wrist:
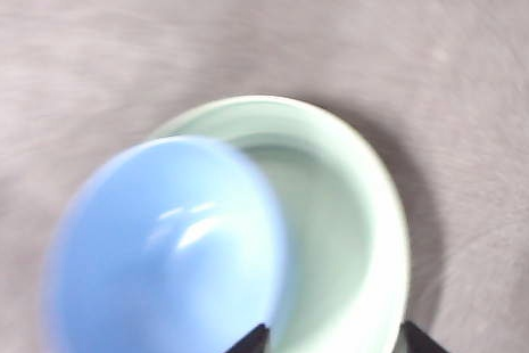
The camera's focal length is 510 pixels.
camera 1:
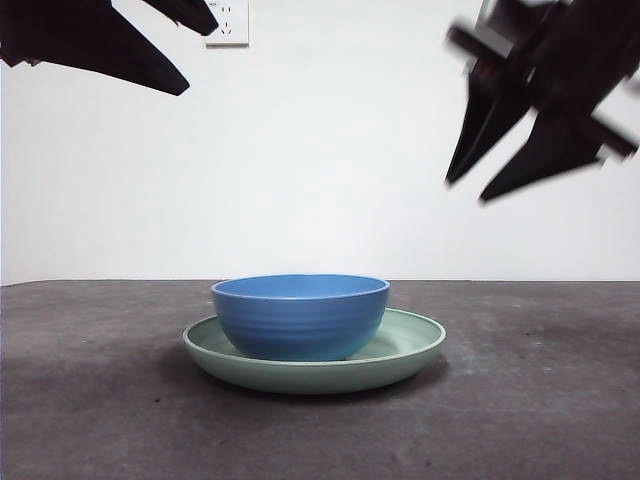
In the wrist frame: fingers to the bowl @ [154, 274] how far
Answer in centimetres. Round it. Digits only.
20
